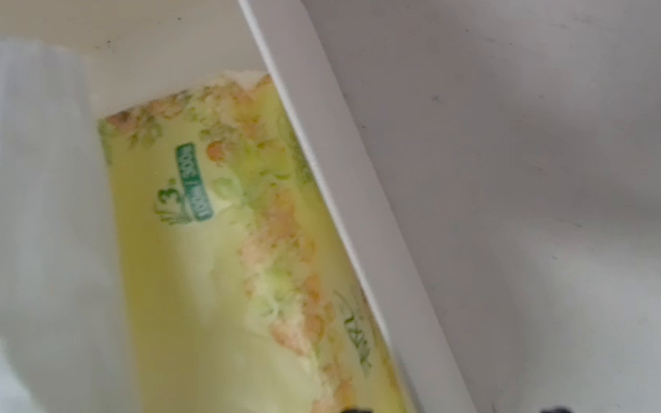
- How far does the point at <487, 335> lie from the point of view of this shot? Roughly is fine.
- 6 in
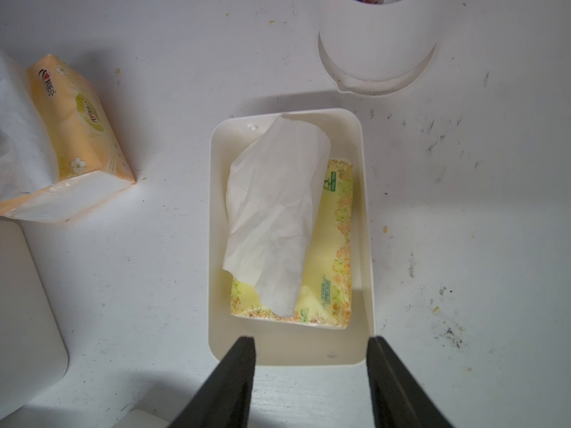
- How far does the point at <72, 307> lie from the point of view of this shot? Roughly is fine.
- 11 in
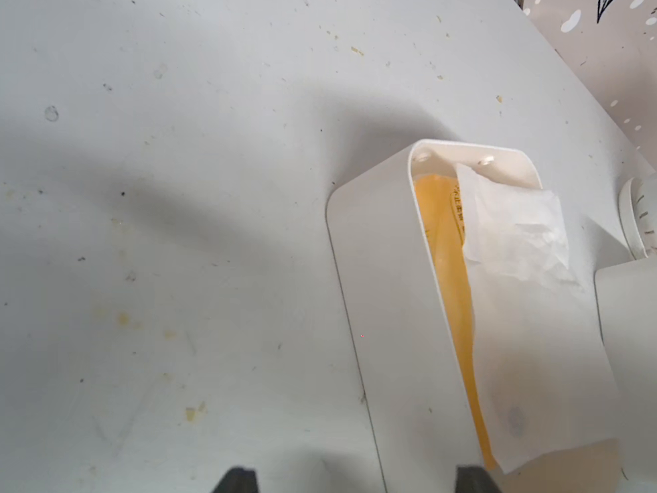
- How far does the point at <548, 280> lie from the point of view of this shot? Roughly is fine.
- 9 in
